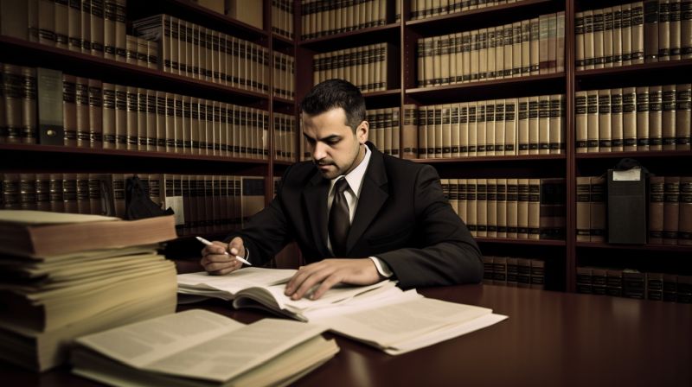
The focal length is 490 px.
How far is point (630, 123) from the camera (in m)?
2.285
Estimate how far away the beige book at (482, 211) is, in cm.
260.4
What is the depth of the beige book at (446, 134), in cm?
272.1
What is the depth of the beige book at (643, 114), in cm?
226.0
